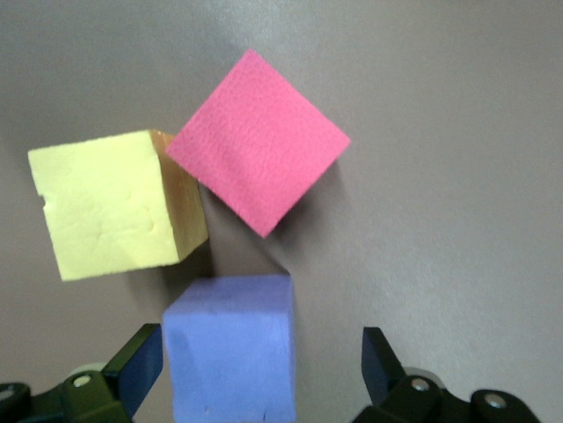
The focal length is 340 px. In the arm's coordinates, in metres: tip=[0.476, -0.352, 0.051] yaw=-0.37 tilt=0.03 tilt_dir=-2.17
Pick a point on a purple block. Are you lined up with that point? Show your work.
Purple block: pixel (230, 347)
Going straight down, the gripper lands at: (262, 344)
Gap right in the image: about -0.016 m
Gap up in the image: about -0.001 m
Image right, in the arm's axes = (cos(yaw), sin(yaw)) = (cos(-0.37), sin(-0.37)) = (0.932, -0.362)
Image up, in the arm's axes = (-sin(yaw), cos(yaw)) = (0.362, 0.932)
Move = gap right * image right + gap up * image up = -0.016 * (0.932, -0.362) + (-0.001) * (0.362, 0.932) = (-0.015, 0.005) m
New position = tip + move = (0.476, -0.352) + (-0.015, 0.005) = (0.461, -0.347) m
Distance to move = sqrt((-0.015)^2 + 0.005^2) = 0.016 m
Lined up (within 0.02 m)? 0.016 < 0.02, so yes
